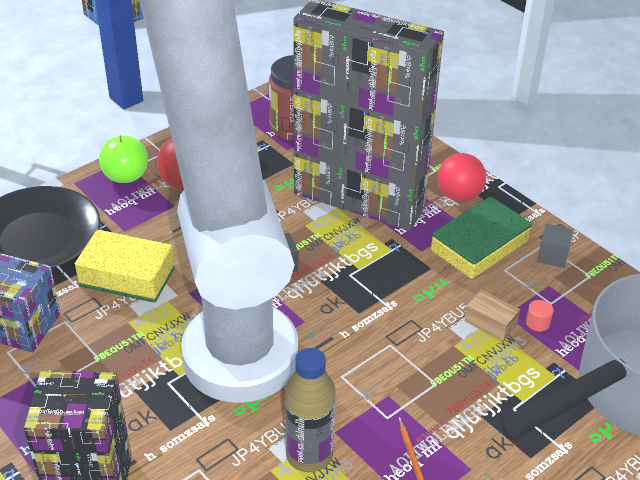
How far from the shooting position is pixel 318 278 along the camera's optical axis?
1.331 meters

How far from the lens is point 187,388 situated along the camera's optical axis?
3.926 feet

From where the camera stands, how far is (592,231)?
2.343 meters

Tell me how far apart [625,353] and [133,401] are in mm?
577

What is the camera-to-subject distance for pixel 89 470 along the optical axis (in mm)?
1024

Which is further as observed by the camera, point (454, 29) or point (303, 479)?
point (454, 29)

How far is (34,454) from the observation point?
100.8cm

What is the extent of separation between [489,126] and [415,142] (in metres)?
1.371

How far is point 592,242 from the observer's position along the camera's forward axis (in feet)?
4.556

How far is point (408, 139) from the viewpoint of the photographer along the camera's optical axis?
1.304 m

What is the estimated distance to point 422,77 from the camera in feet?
4.056

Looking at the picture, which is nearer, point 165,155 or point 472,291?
point 472,291

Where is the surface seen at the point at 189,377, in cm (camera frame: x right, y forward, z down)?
(-14.9, 119.5, 15.7)

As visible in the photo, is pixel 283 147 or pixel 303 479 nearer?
pixel 303 479

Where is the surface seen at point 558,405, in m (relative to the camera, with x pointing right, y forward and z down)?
(0.238, 1.045, 0.165)

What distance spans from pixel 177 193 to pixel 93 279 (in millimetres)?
208

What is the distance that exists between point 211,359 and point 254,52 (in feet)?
5.909
